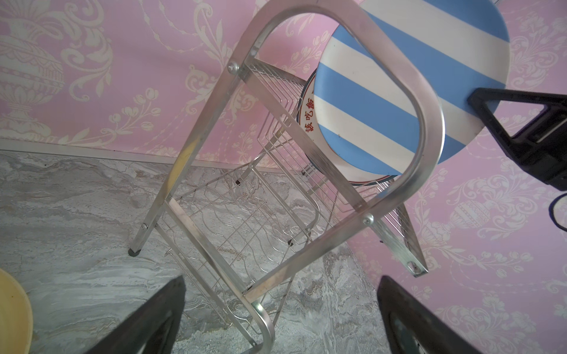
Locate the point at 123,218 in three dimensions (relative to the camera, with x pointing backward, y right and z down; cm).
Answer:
(-34.6, -27.5, 7.3)

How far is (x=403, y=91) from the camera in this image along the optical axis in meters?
0.129

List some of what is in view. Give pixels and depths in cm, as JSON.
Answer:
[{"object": "dish rack", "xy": [433, 135], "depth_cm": 12.8}]

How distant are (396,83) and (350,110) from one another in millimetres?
147

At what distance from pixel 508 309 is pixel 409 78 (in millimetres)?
869

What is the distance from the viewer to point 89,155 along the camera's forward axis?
376mm

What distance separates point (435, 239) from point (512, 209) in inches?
8.48

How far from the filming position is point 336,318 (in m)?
0.530

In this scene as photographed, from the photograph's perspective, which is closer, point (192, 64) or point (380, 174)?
point (380, 174)

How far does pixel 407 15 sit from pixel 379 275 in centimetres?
84.2

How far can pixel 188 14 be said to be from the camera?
0.315 m

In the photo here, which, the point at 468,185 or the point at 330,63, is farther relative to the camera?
the point at 468,185

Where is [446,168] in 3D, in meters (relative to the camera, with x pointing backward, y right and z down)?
(-0.688, 0.572, -0.015)

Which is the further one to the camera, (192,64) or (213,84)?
(213,84)

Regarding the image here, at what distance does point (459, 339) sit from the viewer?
60 millimetres

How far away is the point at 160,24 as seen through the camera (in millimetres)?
307

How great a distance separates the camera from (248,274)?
439 millimetres

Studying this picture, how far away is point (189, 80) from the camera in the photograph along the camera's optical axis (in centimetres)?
39.4
